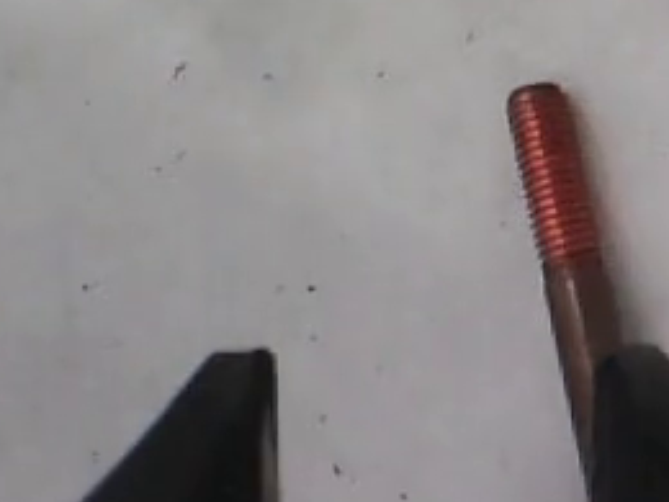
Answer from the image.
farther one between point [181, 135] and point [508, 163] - point [181, 135]
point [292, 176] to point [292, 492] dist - 5.0 cm
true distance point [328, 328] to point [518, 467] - 3.7 cm
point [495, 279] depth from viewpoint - 19.1 cm
